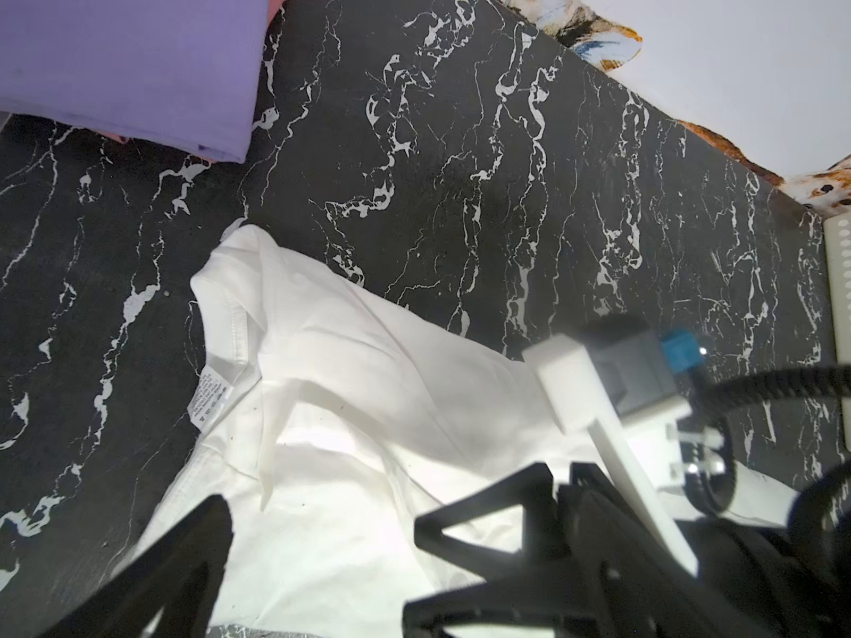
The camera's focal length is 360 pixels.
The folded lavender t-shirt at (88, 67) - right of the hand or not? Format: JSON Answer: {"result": false}
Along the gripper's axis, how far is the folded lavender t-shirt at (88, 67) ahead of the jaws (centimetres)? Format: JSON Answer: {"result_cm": 18.9}
